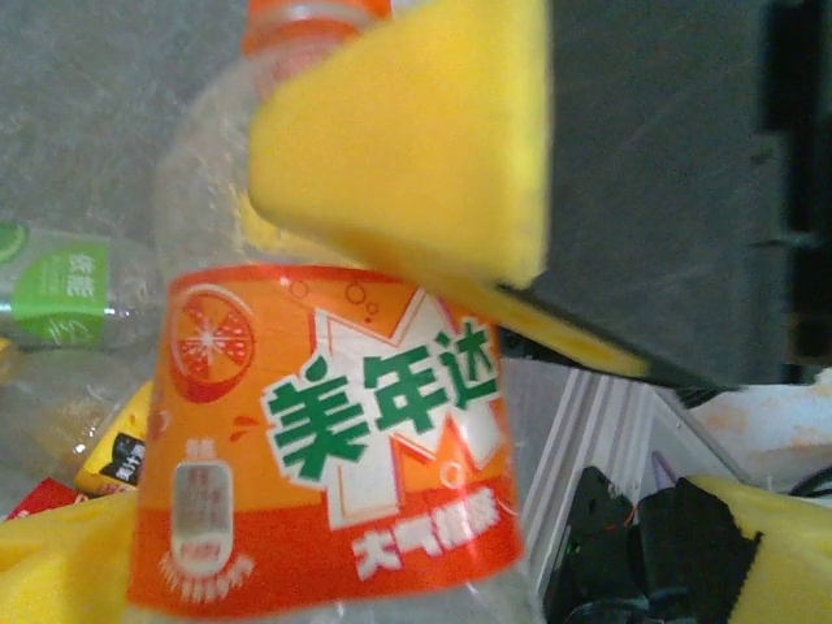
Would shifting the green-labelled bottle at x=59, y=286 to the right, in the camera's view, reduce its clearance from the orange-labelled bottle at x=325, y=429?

yes

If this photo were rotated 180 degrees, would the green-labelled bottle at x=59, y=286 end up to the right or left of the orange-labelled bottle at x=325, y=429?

right

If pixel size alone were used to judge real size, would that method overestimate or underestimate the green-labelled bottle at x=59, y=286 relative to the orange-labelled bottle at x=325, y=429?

underestimate

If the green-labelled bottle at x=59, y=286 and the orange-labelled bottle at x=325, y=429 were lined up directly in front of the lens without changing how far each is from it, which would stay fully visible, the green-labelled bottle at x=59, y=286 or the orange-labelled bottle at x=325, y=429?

the orange-labelled bottle

